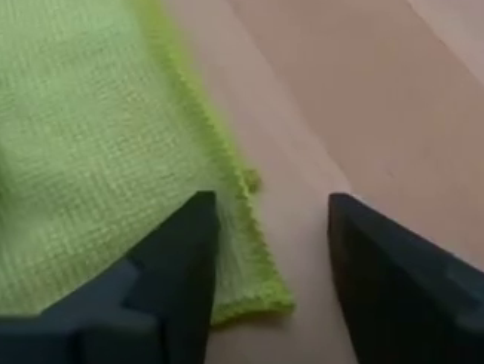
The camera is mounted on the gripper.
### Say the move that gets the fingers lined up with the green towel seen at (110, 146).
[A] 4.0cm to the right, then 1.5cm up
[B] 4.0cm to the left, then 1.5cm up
[B] 4.0cm to the left, then 1.5cm up

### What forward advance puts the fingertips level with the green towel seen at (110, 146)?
1.1cm.

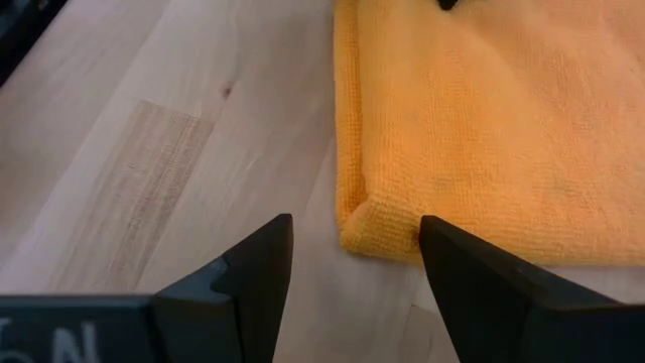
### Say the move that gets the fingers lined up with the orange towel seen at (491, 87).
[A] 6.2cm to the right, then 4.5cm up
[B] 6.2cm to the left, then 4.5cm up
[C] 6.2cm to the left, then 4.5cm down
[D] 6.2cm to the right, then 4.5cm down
[A] 6.2cm to the right, then 4.5cm up

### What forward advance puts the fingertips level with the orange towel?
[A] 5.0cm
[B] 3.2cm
[A] 5.0cm

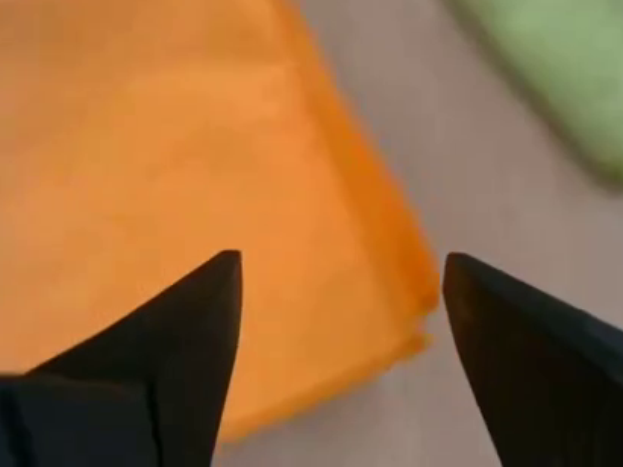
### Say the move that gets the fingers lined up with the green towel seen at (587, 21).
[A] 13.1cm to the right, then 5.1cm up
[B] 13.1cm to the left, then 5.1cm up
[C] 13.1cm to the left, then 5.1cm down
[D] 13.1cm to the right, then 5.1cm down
[A] 13.1cm to the right, then 5.1cm up

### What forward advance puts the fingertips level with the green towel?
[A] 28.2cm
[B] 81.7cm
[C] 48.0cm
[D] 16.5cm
[D] 16.5cm

